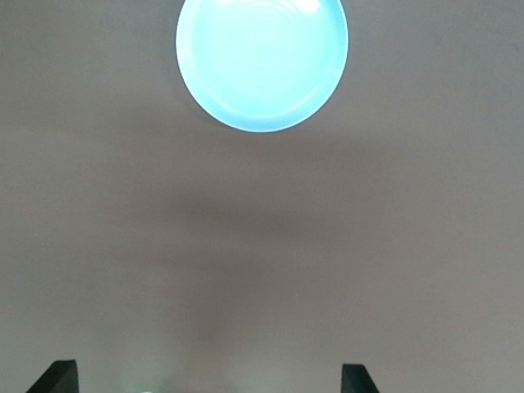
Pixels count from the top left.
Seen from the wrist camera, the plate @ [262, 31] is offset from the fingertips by 3.4 cm to the right.
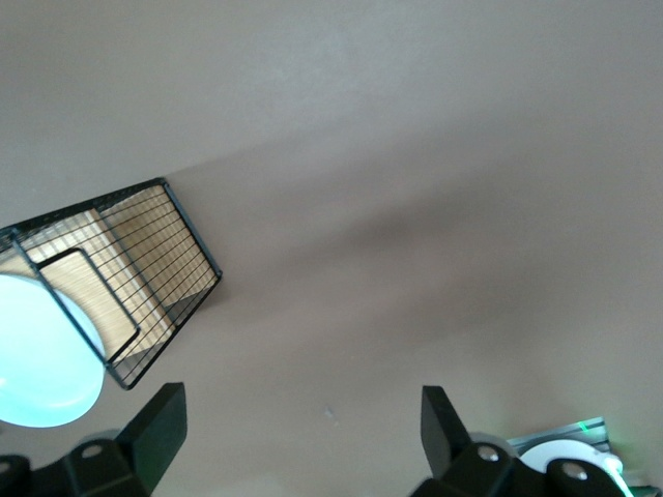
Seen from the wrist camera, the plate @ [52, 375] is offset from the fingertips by 30.0 cm to the left.
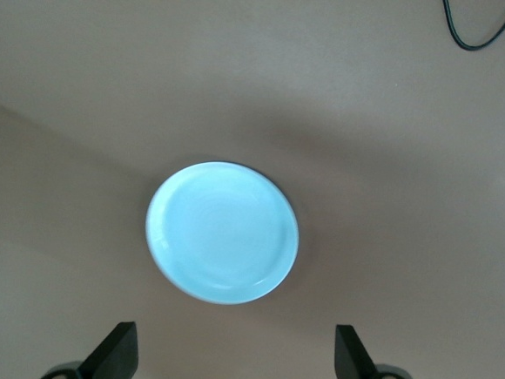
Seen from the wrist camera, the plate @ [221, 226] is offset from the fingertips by 3.7 cm to the left.
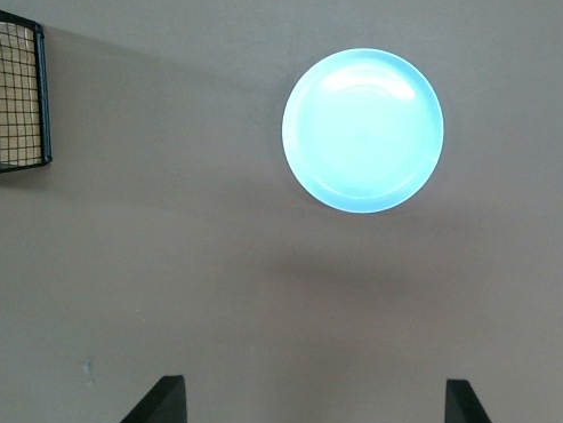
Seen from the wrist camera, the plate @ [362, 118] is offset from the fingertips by 3.0 cm to the right.
